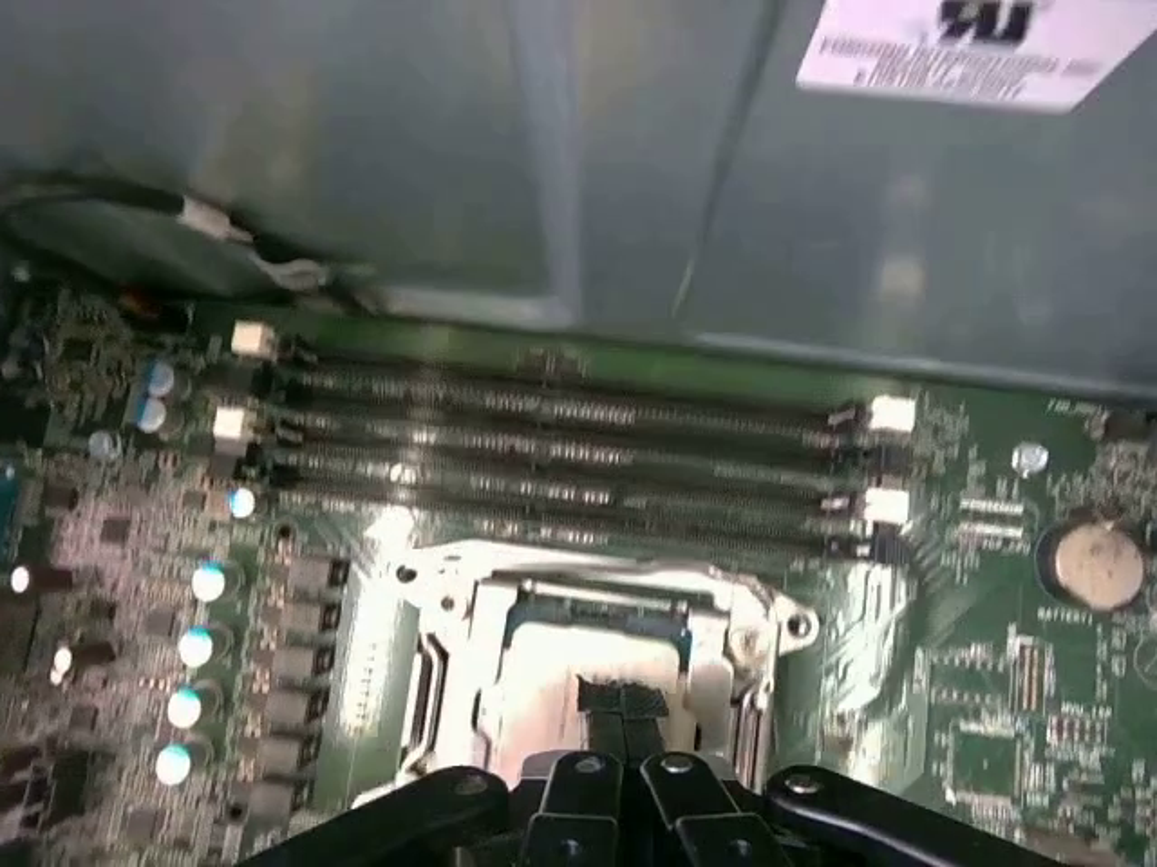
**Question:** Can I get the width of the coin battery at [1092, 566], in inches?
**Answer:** 0.8 inches

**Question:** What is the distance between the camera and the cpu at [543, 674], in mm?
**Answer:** 164 millimetres

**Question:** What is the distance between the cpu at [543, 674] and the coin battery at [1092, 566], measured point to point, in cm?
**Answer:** 13.0 centimetres

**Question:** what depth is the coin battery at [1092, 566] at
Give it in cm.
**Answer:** 16.4 centimetres

